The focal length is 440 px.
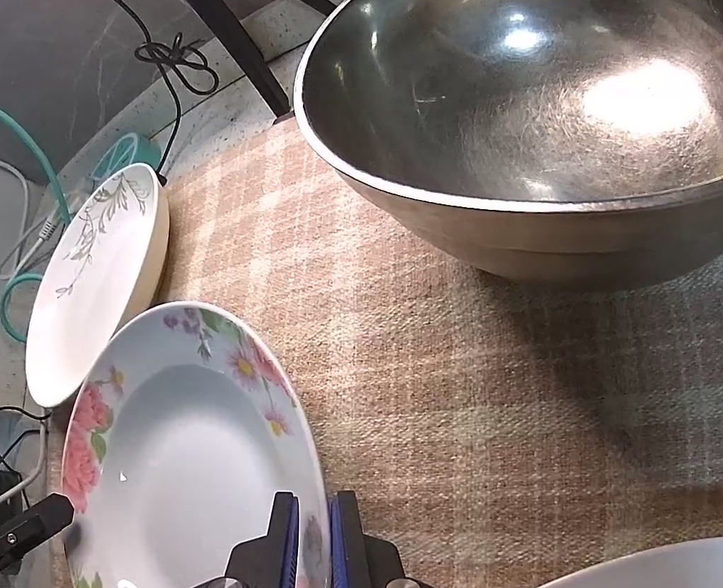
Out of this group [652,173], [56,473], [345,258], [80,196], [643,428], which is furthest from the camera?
[80,196]

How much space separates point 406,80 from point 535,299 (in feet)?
0.276

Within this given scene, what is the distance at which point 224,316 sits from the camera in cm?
15.1

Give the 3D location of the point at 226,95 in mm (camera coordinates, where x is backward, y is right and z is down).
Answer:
(-369, -118, -192)

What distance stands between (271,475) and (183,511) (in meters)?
0.062

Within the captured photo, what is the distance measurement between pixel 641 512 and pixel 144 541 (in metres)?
0.217

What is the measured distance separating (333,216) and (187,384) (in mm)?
98

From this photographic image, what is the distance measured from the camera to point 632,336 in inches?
4.50

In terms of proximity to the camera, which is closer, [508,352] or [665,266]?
[665,266]

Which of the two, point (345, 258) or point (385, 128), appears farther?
point (345, 258)

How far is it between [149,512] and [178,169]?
29.3cm

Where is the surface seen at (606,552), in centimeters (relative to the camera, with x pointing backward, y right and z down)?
(-9.6, 7.4, 6.8)

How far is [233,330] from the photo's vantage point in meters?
0.149

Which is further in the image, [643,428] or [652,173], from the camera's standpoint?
[652,173]

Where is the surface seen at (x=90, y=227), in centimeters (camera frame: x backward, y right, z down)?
(-31.1, -21.9, -6.6)

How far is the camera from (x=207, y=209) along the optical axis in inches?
9.81

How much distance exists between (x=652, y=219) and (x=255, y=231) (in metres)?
0.185

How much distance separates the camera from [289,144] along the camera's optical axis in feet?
0.757

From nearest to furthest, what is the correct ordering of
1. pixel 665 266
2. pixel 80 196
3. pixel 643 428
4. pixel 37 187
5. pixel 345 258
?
pixel 665 266 < pixel 643 428 < pixel 345 258 < pixel 80 196 < pixel 37 187

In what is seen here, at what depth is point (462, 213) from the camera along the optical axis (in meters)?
0.076

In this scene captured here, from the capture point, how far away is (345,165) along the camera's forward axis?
93mm

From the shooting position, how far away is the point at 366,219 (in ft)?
0.596

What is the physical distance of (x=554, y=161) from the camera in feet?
0.480
